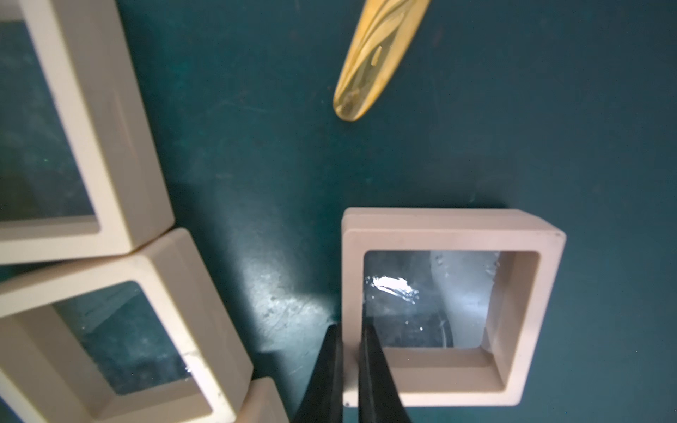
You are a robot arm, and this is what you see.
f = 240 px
Camera distance of the spot at x=581, y=355?
11.6 cm.

camera to the spot at x=251, y=143 distance pls
8.1 cm.

What distance is the spot at x=291, y=277 from the camera at?
9.6 cm.

Camera-to-spot at x=190, y=248 range?
8.5 cm.

What's the z-distance of the spot at x=150, y=234 from the camera?
7.5 cm.

